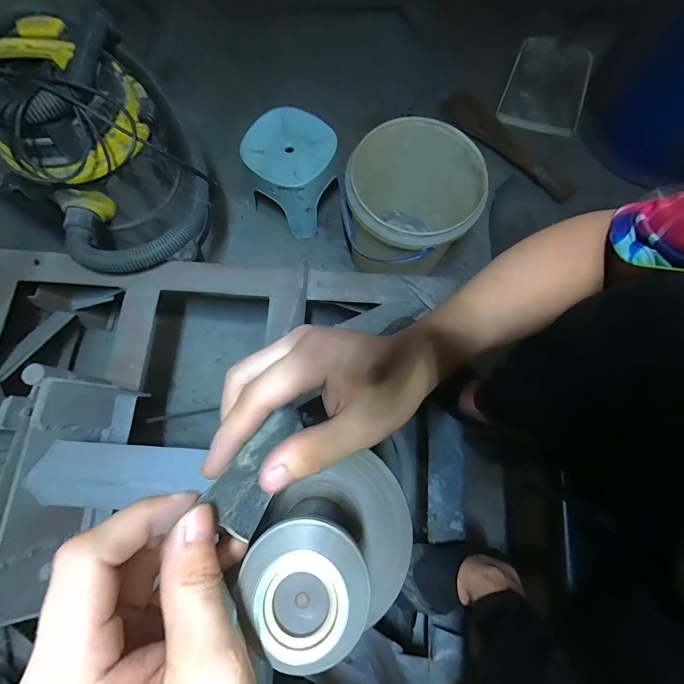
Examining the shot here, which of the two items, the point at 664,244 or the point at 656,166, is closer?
the point at 664,244

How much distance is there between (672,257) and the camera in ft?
0.72

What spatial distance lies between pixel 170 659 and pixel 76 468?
419 mm

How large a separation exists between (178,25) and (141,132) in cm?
80.4

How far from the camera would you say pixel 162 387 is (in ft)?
2.96

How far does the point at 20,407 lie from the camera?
0.43 meters

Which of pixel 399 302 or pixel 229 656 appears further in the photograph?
pixel 399 302

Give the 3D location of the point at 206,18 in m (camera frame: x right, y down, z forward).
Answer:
(-0.423, -1.008, 1.074)

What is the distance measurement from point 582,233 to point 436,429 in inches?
14.99

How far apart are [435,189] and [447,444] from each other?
0.59m

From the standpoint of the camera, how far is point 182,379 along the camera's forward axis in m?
0.85

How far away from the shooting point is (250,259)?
3.136ft

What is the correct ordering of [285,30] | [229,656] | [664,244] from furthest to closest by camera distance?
[285,30]
[664,244]
[229,656]

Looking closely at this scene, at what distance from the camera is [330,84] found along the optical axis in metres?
0.98

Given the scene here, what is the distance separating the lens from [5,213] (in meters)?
0.65

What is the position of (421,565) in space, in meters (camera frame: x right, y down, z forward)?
(0.112, 0.315, 0.486)

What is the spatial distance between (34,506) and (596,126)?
134.3cm

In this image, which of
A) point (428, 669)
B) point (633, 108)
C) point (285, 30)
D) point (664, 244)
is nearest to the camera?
point (664, 244)

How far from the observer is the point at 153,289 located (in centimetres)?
63.0

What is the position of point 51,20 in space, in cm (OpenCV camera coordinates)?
(-48.0, -53.1, 57.0)

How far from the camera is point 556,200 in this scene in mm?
960

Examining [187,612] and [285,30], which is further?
[285,30]

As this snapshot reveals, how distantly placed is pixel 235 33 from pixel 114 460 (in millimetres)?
1264
